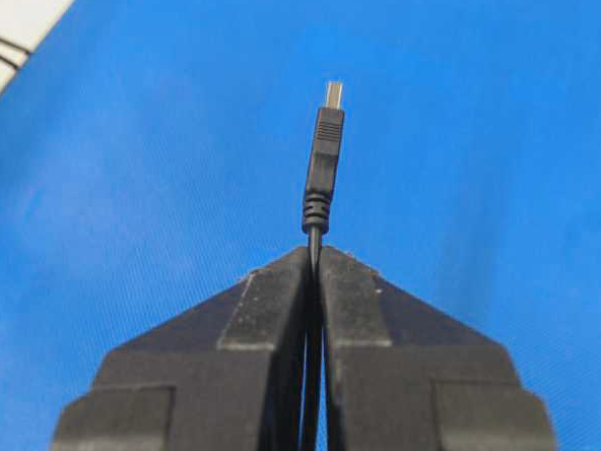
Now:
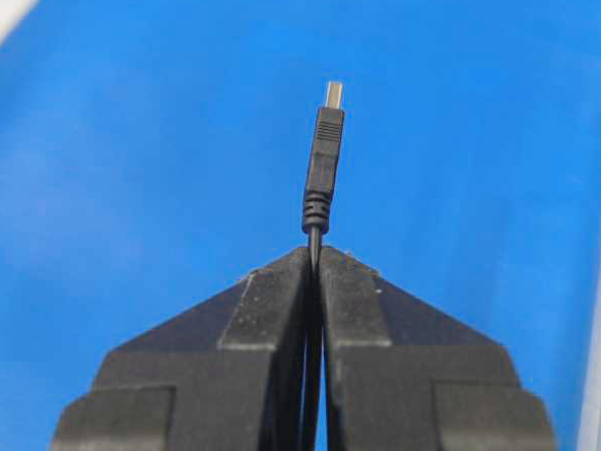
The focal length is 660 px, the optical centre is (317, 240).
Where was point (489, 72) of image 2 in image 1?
[557, 83]
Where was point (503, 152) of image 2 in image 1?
[573, 167]
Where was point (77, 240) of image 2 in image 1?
[131, 247]
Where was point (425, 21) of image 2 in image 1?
[489, 29]
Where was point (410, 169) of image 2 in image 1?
[476, 182]
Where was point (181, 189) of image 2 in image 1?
[237, 197]
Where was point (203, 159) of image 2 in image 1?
[260, 167]
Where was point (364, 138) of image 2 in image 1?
[428, 149]
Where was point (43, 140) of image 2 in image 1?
[96, 143]
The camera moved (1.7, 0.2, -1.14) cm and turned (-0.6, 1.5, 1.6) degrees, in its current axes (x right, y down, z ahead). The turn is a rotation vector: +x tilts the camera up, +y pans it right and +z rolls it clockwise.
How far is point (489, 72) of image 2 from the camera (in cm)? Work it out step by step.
Same point in image 1: (557, 83)
Lens distortion: small
With the camera's turn undone = (557, 83) rotated by (0.6, -1.5, -1.6) degrees = (534, 71)
Parallax in x = 534 - 489 = 45 px
Pixels from centre = 534 - 317 = 217 px
Depth = (focal length * move right - pixels from centre * move ahead) / parallax = (660 * 1.7 - 217 * (-1.14)) / 45 = (1122 - (-247.38)) / 45 = 1369.38 / 45 = 30.4 cm
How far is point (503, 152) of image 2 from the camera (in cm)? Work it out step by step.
Same point in image 1: (573, 167)
Lens distortion: small
With the camera's turn undone = (573, 167) rotated by (0.6, -1.5, -1.6) degrees = (551, 154)
Parallax in x = 551 - 503 = 48 px
Pixels from centre = 551 - 317 = 234 px
Depth = (focal length * move right - pixels from centre * move ahead) / parallax = (660 * 1.7 - 234 * (-1.14)) / 48 = (1122 - (-266.76)) / 48 = 1388.76 / 48 = 28.9 cm
